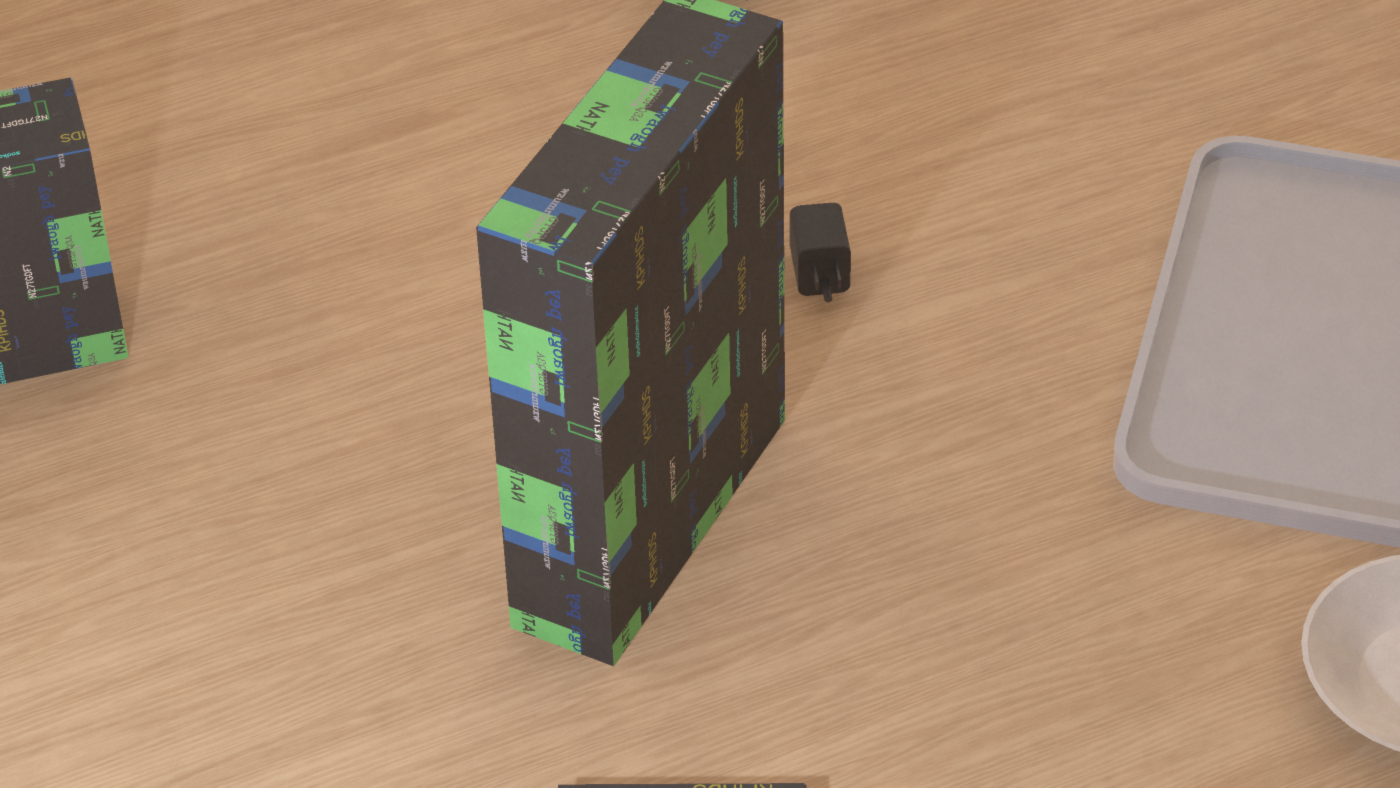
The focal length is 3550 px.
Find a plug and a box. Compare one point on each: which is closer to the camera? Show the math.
Plug: at (820, 249), depth: about 200.8 cm
Box: at (637, 322), depth: about 171.3 cm
Depths: 171.3 < 200.8
Answer: box
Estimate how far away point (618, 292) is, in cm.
167.8
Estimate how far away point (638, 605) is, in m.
1.84
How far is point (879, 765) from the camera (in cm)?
178.4
